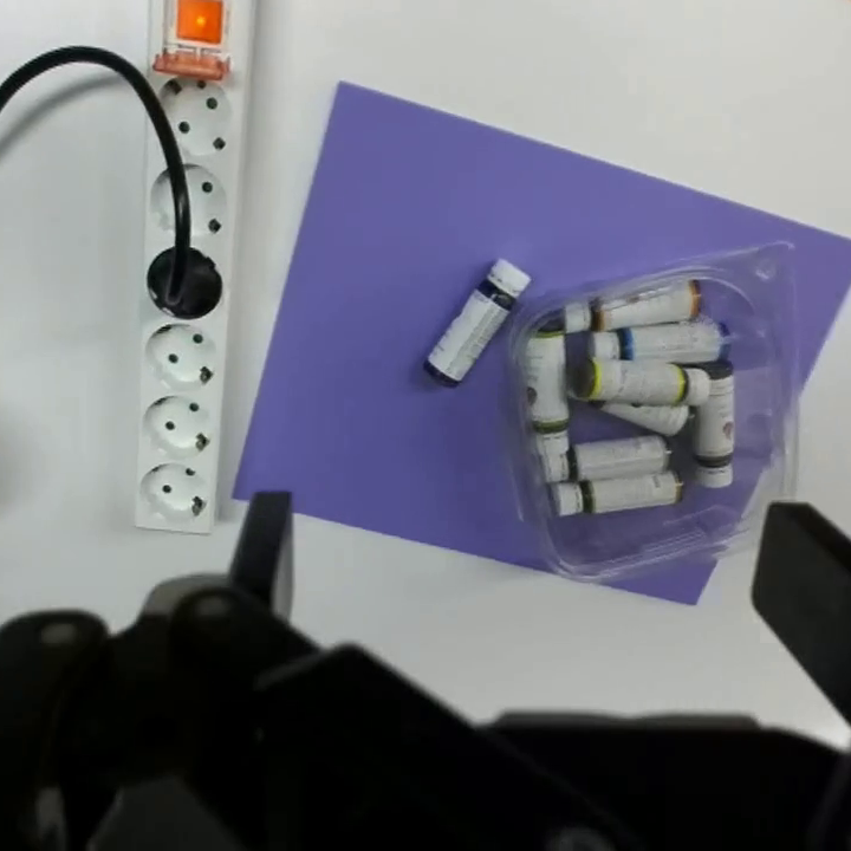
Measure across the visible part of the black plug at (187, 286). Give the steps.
Physical size ≈ 4.0 cm
Edge pixels: (157, 256), (211, 310)
Apparent size = √((211 − 157)² + (310 − 256)²) = 76 px
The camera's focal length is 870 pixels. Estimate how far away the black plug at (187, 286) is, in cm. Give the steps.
Depth = focal length × physical size ÷ apparent size = 870 × 4.0 ÷ 76 = 45.8 cm
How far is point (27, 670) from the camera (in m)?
0.100
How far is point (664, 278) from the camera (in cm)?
49.2
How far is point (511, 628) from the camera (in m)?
0.615
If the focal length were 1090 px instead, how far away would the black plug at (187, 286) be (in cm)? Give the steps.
Depth = focal length × physical size ÷ apparent size = 1090 × 4.0 ÷ 76 = 57.4 cm
